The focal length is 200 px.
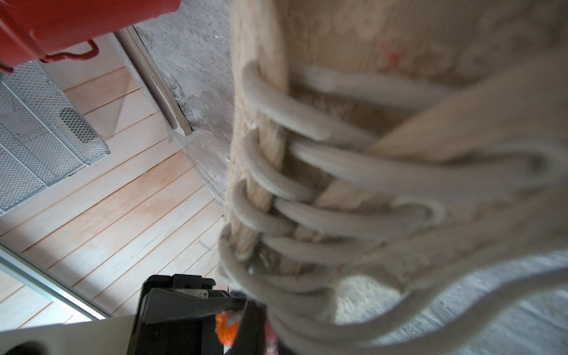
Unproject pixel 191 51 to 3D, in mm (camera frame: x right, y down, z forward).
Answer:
(-74, -106, 183)

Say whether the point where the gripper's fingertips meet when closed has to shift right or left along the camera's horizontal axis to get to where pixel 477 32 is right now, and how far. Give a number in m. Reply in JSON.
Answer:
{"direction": "right", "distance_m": 0.049}

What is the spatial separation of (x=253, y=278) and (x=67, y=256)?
73.1cm

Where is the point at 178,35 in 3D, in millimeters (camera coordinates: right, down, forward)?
(-87, -121, 184)

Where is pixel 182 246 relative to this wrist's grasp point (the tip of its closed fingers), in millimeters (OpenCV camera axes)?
(-328, 193, 628)

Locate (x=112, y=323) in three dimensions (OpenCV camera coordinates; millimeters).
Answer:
(-111, 96, 137)

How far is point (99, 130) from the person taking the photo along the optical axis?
0.509 meters

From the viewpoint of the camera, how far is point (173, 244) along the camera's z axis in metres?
0.701

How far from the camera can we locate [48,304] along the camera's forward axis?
0.515 meters

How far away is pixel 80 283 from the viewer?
0.562m

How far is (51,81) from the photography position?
1.240ft

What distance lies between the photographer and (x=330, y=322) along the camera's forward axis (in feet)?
0.232

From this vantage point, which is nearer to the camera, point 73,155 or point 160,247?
point 73,155

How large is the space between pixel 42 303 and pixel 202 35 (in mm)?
760

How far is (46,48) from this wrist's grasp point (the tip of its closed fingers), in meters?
0.184

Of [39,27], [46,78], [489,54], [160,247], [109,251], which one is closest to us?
[489,54]

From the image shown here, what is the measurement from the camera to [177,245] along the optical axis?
71.0 centimetres

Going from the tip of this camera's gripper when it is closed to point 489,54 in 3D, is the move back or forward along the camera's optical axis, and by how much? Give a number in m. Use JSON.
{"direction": "back", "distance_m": 0.046}

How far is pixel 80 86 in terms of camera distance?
0.469 metres

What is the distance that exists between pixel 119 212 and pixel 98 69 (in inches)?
14.02

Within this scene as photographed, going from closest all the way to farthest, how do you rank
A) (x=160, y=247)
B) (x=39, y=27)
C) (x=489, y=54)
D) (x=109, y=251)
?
(x=489, y=54)
(x=39, y=27)
(x=109, y=251)
(x=160, y=247)

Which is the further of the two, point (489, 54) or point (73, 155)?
point (73, 155)

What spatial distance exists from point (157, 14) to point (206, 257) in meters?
0.791

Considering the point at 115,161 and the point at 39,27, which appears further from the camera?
the point at 115,161

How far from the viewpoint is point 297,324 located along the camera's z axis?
0.067 meters

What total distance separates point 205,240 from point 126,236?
0.256 m
